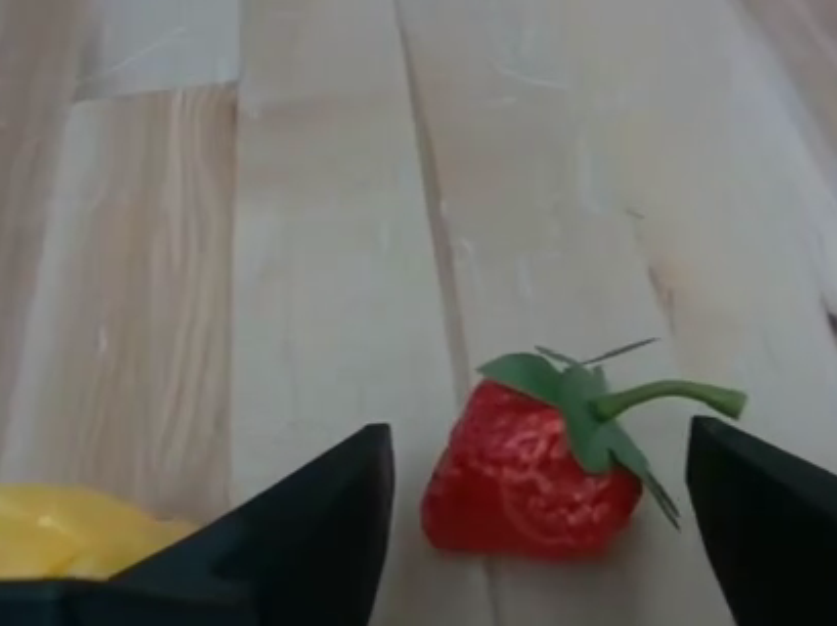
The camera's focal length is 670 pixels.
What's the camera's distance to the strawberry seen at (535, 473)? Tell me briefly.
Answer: The camera sees the strawberry seen at (535, 473) at a depth of 9.6 cm.
